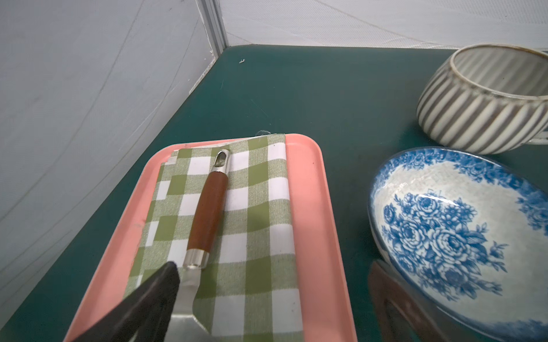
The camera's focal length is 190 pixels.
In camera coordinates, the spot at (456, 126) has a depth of 19.0 cm.
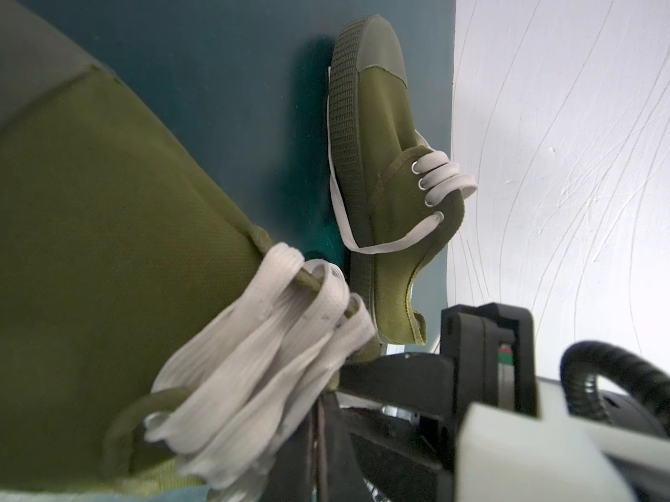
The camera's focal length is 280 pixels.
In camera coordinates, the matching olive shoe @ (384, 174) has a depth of 20.4 cm.
